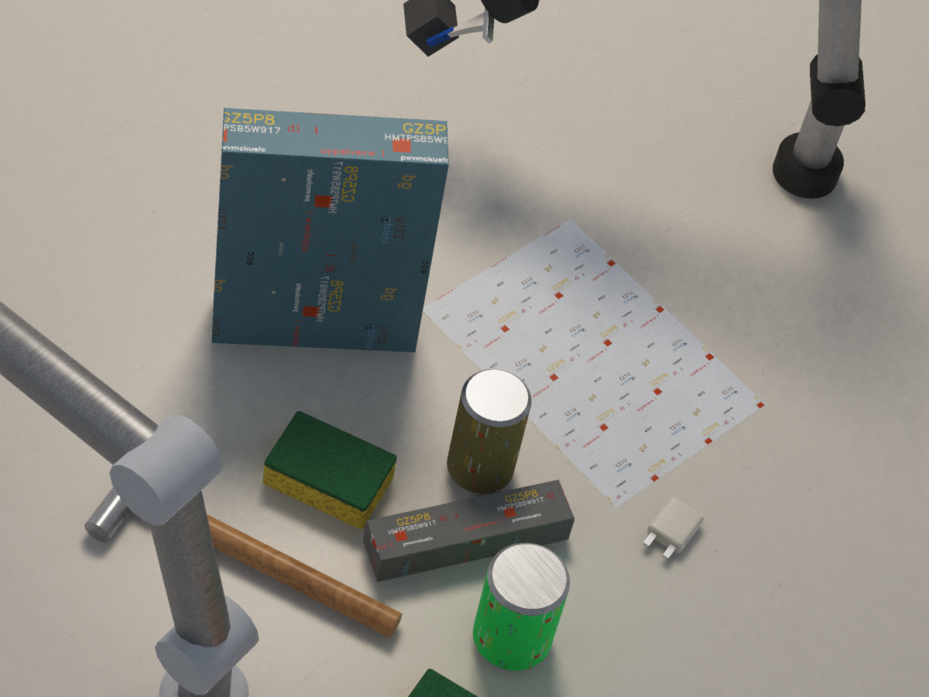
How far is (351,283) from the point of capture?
2116mm

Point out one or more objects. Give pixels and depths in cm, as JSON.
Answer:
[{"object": "sponge", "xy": [329, 469], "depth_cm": 206.6}]

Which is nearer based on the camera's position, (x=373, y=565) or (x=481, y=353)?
(x=373, y=565)

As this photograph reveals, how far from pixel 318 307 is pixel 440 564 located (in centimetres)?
28.4

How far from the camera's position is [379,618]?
78.51 inches

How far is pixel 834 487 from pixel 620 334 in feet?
0.879

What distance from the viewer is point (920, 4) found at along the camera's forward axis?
261.1 centimetres

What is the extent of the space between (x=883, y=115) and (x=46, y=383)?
1150 millimetres

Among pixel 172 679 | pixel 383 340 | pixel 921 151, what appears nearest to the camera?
pixel 172 679

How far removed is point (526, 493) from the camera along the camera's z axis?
2.077m

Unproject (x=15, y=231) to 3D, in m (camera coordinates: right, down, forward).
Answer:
(-0.457, -0.119, 2.238)

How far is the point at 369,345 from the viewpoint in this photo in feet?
7.207

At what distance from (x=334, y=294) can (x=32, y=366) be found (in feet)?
1.500

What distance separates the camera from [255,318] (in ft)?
7.069

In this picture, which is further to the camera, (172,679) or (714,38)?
(714,38)

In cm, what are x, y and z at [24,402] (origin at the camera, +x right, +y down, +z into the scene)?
(-42.3, 5.2, 211.5)

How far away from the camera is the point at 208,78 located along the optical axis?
2.397 metres

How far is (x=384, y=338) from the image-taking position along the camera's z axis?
2188 mm
